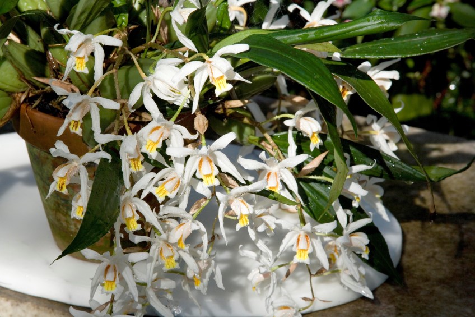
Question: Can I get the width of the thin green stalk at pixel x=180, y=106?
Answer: About 3 millimetres

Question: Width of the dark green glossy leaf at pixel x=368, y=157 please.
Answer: About 28 millimetres

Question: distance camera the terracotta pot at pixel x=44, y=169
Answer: About 794 millimetres

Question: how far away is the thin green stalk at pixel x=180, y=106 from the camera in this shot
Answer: About 637 millimetres

